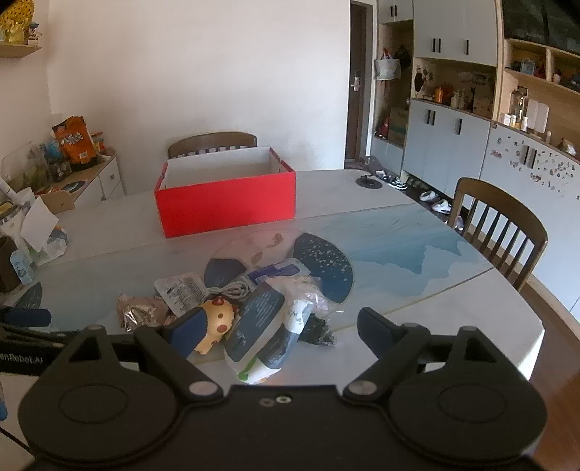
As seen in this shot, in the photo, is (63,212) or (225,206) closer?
(225,206)

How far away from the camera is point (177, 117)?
116.3cm

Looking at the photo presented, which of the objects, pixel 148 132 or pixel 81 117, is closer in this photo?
pixel 81 117

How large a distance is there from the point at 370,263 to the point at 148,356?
43.5 cm

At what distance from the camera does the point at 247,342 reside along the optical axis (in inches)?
10.77

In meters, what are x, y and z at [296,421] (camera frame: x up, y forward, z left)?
(-0.036, 0.047, -0.002)

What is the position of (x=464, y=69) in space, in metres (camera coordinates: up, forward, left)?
(1.710, 1.727, -1.731)

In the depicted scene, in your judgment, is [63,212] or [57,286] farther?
[63,212]

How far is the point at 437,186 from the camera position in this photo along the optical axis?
7.450ft

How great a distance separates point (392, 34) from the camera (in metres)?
2.288

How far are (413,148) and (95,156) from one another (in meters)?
2.716

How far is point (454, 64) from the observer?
5.552 feet

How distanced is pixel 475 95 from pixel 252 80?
208.6cm

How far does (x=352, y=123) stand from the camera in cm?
311.0

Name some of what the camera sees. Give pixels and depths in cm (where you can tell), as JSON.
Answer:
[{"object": "white cable", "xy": [236, 288]}, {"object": "open red box", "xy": [227, 205], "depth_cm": 51.9}, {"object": "white printed packet", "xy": [183, 290], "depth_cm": 36.4}, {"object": "blue packet", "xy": [279, 271]}, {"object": "yellow toy animal", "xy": [216, 319], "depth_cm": 28.6}, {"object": "dark-labelled bag", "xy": [259, 321], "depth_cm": 27.7}]

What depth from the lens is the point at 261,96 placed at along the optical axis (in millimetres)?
1232

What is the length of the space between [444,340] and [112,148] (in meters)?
1.507

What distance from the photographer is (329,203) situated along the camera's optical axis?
0.650m
